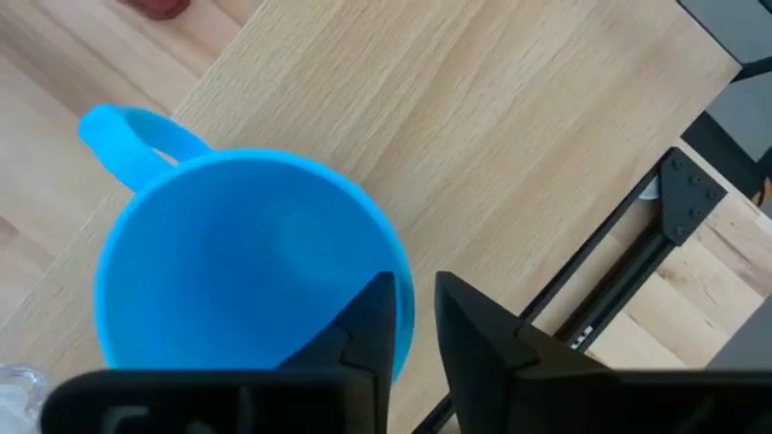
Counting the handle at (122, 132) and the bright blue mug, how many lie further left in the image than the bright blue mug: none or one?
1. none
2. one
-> 2
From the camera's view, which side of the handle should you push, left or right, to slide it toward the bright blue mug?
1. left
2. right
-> 1
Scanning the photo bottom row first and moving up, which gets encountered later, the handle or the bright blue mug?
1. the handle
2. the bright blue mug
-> 1
